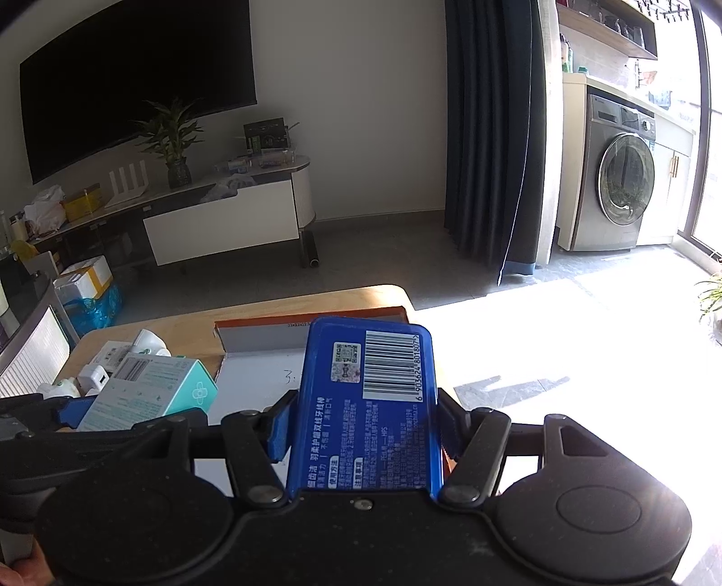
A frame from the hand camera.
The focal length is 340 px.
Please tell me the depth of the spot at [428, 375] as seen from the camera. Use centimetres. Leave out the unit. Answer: 12.6
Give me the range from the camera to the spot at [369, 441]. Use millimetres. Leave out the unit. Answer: 108
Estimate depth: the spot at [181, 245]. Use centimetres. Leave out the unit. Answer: 112.9
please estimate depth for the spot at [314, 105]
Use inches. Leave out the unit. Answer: 51.0
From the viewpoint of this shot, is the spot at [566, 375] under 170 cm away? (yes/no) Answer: Yes.
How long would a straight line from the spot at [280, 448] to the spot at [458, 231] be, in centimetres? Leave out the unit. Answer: 146.1
